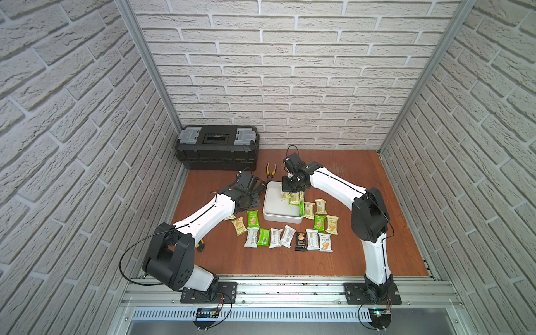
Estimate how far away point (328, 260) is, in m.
0.835
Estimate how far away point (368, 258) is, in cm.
62.4
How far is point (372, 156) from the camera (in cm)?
121.8
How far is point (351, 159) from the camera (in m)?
1.198
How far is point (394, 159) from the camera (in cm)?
116.5
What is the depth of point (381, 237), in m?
0.575
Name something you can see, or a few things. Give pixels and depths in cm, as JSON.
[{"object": "black cookie packet", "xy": [301, 238], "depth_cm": 87.4}, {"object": "black toolbox", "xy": [226, 148], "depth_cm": 100.7}, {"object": "yellow handled small pliers", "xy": [269, 177], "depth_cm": 109.2}]
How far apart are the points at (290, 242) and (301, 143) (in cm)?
60.7
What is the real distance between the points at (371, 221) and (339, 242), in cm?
38.6
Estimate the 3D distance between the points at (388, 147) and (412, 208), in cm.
38.5
